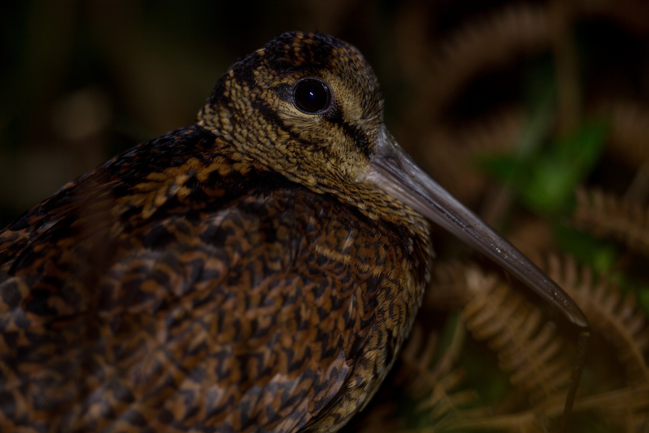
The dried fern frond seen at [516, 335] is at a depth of 23.9 cm.
